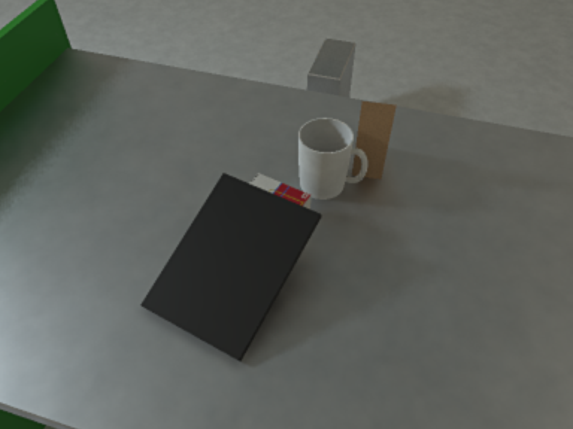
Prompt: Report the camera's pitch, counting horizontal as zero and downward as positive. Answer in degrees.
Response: 47

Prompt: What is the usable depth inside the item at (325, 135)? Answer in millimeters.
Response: 99

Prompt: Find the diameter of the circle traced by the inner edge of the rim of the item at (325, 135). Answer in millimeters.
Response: 83

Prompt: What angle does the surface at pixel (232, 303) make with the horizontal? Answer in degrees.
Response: 20

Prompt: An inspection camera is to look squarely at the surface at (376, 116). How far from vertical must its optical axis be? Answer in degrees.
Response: 90

